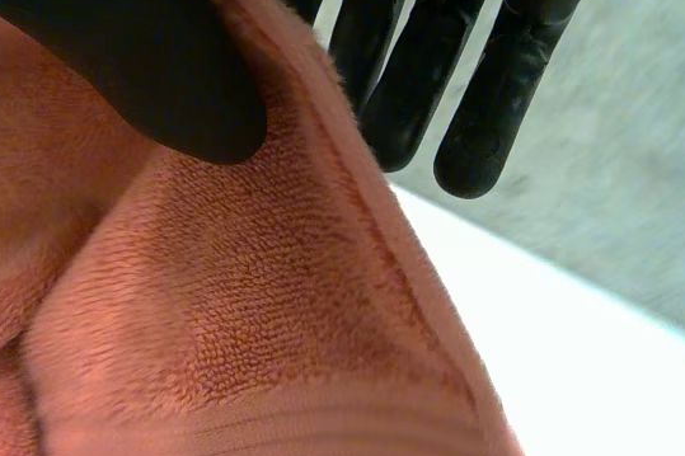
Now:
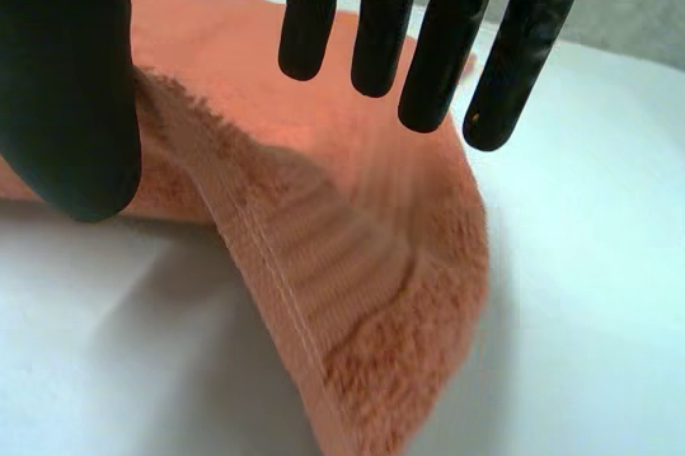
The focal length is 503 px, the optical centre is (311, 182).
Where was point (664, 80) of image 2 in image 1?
out of view
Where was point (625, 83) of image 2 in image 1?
out of view
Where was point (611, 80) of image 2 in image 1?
out of view
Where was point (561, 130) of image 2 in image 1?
out of view
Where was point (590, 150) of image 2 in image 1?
out of view
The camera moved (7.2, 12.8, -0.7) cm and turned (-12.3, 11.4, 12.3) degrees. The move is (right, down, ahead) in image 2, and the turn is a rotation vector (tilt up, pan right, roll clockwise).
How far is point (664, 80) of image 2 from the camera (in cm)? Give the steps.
In image 1: out of view, so can't triangulate
Estimated depth ≈ 54.0 cm
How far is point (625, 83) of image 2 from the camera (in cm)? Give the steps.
In image 1: out of view, so can't triangulate
Estimated depth ≈ 51.5 cm
